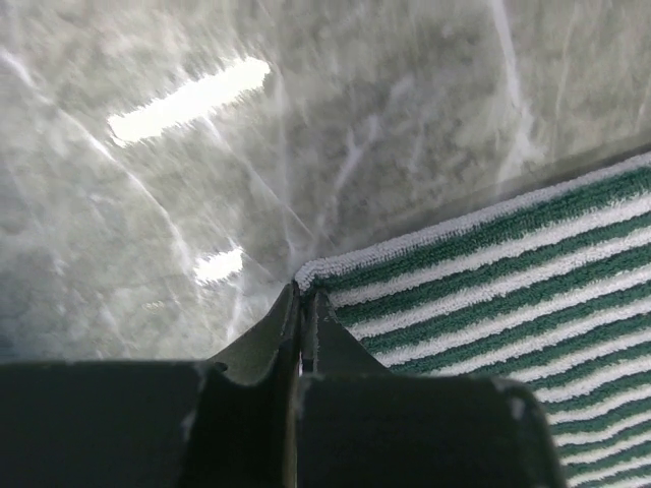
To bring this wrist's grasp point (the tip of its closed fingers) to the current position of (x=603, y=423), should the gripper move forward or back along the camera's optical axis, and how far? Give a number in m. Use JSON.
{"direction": "forward", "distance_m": 0.031}

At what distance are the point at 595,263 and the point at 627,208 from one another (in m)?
0.022

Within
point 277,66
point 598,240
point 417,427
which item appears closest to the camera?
point 417,427

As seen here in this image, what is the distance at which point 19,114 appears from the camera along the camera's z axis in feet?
0.396

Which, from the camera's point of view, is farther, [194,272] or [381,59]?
[194,272]

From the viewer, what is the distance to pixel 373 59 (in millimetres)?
119

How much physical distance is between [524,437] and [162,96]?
12.6 centimetres

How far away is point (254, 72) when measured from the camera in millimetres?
119

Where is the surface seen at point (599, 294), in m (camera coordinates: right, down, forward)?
(0.107, 0.019, 0.153)

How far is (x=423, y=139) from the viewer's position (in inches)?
5.12

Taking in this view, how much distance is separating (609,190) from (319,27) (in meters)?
0.112

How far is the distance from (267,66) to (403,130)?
0.047m

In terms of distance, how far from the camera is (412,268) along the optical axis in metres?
0.147

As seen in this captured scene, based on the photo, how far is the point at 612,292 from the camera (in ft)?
0.503

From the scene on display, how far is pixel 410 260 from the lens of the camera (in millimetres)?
146

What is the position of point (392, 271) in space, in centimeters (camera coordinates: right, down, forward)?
(2.5, 0.9, 14.7)

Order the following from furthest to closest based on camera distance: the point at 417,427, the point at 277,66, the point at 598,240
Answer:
the point at 598,240 > the point at 277,66 > the point at 417,427

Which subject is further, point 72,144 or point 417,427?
point 72,144

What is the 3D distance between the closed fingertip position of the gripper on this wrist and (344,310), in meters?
0.016

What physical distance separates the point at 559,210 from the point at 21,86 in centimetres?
17.8

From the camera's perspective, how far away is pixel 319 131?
0.127m

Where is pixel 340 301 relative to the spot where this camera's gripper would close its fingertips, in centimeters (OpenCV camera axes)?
(1.2, 0.3, 0.3)

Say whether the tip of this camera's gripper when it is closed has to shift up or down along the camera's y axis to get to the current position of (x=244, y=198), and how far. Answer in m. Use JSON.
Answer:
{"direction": "up", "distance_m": 0.034}

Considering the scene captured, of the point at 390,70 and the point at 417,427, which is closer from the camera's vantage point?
the point at 417,427

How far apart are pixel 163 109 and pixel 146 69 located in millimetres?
12

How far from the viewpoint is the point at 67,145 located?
0.125m

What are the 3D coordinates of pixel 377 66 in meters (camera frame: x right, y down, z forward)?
(0.016, -0.054, 0.120)
